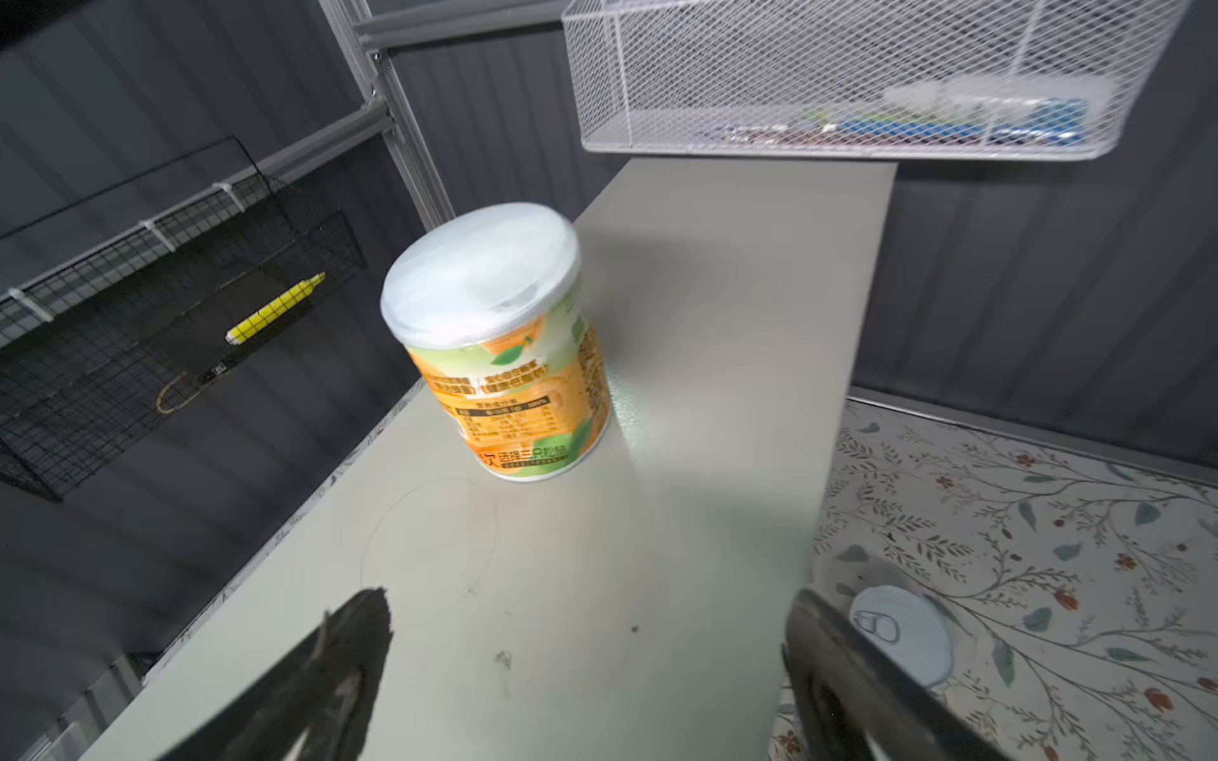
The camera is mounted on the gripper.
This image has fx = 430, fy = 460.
Tell me if the pale-lidded can at 479,297 is wider than 1 in. Answer yes or no. Yes
Give me the range from the camera to the pale-lidded can at 479,297. Use inches. Digits only. 5.5
